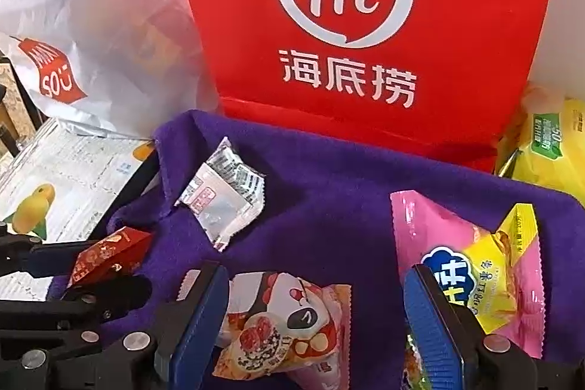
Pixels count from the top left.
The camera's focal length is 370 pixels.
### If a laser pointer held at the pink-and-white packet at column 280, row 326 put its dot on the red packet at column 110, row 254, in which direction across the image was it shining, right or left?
left

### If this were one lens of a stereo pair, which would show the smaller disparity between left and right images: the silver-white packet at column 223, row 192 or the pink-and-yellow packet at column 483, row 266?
the silver-white packet

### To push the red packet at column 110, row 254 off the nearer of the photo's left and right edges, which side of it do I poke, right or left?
right

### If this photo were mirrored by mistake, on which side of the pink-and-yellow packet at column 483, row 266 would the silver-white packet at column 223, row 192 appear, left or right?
right

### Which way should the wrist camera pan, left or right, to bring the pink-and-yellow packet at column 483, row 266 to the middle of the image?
right

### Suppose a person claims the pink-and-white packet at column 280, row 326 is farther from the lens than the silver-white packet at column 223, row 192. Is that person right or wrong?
wrong

